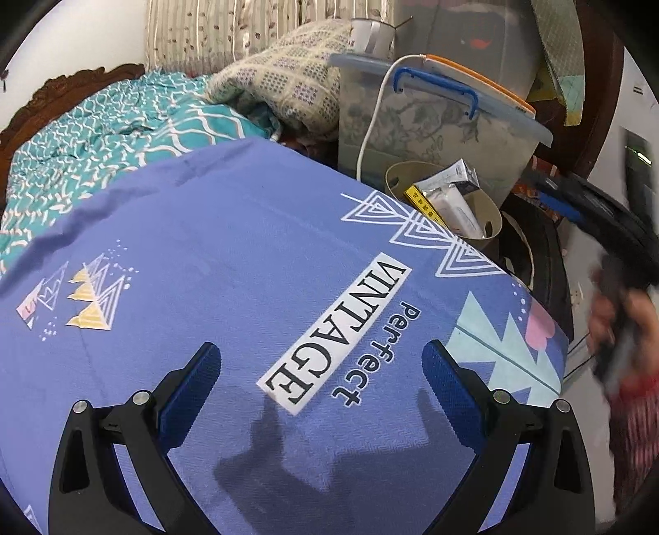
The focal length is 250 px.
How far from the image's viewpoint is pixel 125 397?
0.447 ft

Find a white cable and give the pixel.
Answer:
(372,124)

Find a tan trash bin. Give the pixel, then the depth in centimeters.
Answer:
(492,210), 37.3 centimeters

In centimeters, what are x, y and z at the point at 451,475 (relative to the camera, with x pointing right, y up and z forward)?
(9.1, -14.0, 11.9)

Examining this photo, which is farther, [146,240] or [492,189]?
[492,189]

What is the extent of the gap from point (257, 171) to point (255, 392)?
0.32m

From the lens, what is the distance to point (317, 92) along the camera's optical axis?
1.484 feet

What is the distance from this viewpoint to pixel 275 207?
29.5cm

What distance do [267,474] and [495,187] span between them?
56.8cm

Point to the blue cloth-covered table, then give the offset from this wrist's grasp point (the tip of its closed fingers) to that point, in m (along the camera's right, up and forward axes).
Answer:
(247, 247), offset (-0.076, 0.065, 0.118)

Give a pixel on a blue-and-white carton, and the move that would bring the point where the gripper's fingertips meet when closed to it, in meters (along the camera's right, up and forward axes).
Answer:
[463,179], offset (0.231, 0.194, 0.216)

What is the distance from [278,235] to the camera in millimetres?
262

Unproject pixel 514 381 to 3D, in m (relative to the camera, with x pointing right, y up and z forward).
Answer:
(0.171, -0.093, 0.164)

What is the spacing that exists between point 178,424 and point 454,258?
10.96 inches

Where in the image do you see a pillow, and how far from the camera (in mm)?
(288, 95), 440 mm

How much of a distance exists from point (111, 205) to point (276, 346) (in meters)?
0.38

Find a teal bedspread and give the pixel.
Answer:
[103,132]

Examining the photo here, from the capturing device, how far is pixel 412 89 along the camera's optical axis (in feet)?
1.12

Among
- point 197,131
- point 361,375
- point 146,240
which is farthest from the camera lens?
point 197,131

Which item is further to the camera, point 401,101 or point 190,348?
point 401,101

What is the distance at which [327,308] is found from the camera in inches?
8.10

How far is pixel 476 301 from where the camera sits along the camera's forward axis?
0.713 feet

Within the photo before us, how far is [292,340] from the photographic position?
18.6 centimetres
